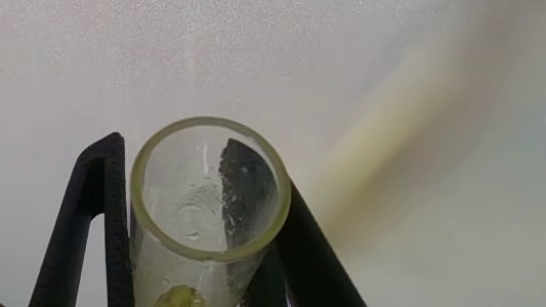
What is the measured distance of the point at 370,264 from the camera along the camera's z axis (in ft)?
0.769

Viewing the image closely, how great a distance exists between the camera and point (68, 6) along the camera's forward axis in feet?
0.649

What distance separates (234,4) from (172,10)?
0.064ft

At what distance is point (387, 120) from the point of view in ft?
0.611

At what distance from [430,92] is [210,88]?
63mm

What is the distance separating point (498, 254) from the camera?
207 mm

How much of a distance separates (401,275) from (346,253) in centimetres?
1.8

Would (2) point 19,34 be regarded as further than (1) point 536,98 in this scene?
Yes

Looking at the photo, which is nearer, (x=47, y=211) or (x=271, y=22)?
(x=271, y=22)

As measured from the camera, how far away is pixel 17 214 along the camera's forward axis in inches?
12.38

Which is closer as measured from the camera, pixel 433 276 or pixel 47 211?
pixel 433 276

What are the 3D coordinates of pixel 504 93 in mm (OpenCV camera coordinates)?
(51, -13, 168)

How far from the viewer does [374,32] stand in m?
0.168

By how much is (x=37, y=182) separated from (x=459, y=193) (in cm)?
17.8

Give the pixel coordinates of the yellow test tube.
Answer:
[192, 267]

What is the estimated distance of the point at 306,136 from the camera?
0.661ft

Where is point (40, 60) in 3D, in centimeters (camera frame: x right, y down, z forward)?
(-8.1, -3.3, 22.2)

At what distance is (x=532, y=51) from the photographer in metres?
0.158
